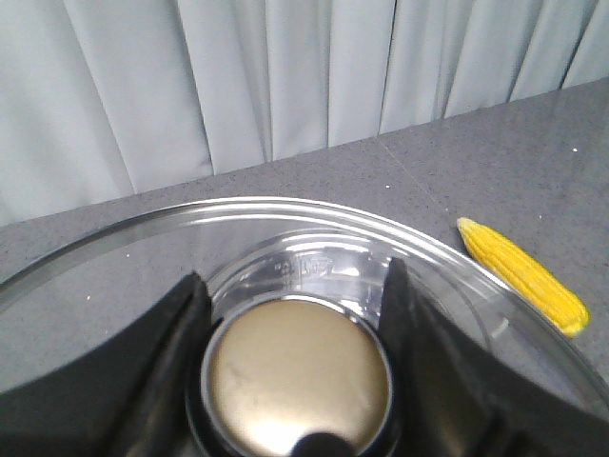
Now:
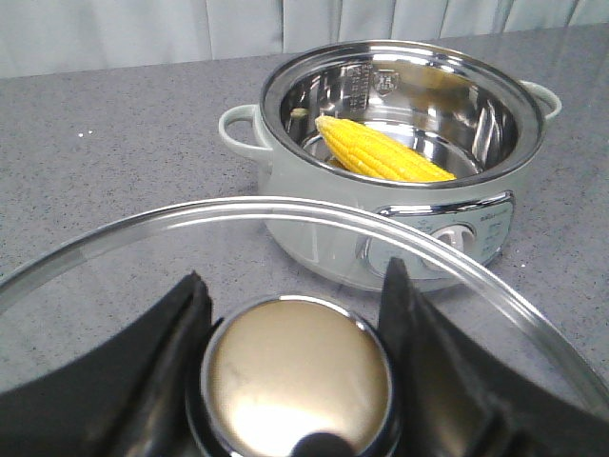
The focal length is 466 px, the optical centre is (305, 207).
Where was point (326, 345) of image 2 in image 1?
moved
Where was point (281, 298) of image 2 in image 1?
moved
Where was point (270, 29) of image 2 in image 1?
[196, 156]
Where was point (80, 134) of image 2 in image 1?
out of view
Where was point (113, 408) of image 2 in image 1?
on the gripper
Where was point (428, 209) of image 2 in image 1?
out of view
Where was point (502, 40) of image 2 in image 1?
[444, 129]
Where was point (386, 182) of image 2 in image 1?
out of view
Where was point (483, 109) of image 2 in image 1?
hidden
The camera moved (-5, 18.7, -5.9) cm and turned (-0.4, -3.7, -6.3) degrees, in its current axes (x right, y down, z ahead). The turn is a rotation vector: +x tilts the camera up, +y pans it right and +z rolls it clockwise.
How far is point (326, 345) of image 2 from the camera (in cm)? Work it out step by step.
Same point in image 1: it moved, so can't triangulate
Depth: about 9.9 cm
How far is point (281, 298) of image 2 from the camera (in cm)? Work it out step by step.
Same point in image 1: it moved, so can't triangulate
Depth: about 10.8 cm
